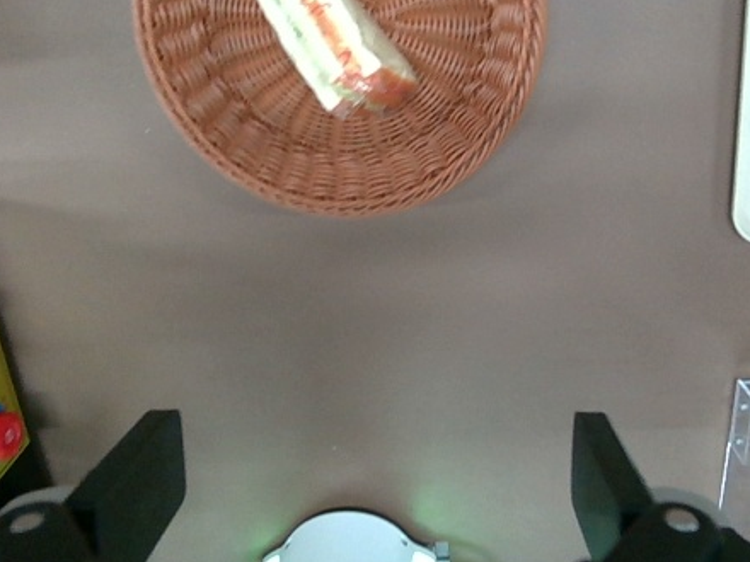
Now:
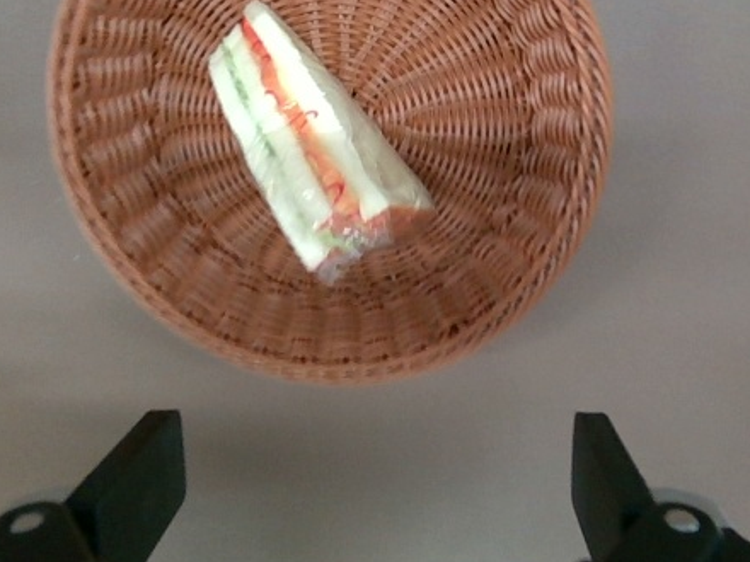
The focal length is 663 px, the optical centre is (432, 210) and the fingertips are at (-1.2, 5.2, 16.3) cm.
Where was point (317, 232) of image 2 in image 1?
[332, 85]
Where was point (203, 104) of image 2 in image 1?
[243, 6]
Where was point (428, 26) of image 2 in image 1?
out of view
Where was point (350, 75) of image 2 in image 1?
out of view
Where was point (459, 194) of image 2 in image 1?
[437, 74]
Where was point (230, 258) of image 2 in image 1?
[266, 126]
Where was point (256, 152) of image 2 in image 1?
[287, 34]
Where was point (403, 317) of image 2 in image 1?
[397, 168]
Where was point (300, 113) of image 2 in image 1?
[318, 5]
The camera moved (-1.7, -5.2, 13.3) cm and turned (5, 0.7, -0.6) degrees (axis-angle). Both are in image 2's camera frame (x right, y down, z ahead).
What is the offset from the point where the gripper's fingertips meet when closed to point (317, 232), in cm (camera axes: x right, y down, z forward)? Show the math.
In image 1: (332, 85)
Lens distortion: small
Corrected for the turn = (332, 85) rotated by (-5, -0.7, 0.6) degrees = (326, 143)
Shift in y = 143 - 232 = -89 px
Pixels from centre = 143 - 210 = -67 px
Depth = (focal length · move down - pixels from centre · move ahead) / shift = (663 · (-5.2) - (-67) · 13.3) / (-89) = (-3447.6 - (-891.1)) / (-89) = -2556.5 / (-89) = 28.7 cm
Right of the camera = (x - centre x) · depth / focal length = (317 - 432) · 28.7 / 663 = -5.0 cm
Down from the camera = (y - centre y) · depth / focal length = (232 - 210) · 28.7 / 663 = 1.0 cm
From the fingertips = (right, down, depth) - fingertips = (-5.0, 1.0, 28.7) - (-1.2, 5.2, 16.3) = (-3.8, -4.2, 12.4) cm
Would closing now pinch that exact spot? no
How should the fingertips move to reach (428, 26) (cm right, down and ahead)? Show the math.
In image 1: out of view, so can't triangulate
Depth ≈ 36.5 cm
Right of the camera = (x - centre x) · depth / focal length = (428 - 432) · 36.5 / 663 = -0.2 cm
Down from the camera = (y - centre y) · depth / focal length = (26 - 210) · 36.5 / 663 = -10.1 cm
From the fingertips = (right, down, depth) - fingertips = (-0.2, -10.1, 36.5) - (-1.2, 5.2, 16.3) = (1.0, -15.3, 20.2) cm
Would closing now pinch that exact spot? no
